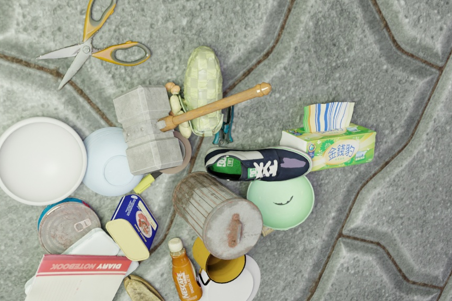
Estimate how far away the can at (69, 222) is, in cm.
101.4
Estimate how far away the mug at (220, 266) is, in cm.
112.8
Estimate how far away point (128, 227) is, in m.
1.000
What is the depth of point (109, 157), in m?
0.950
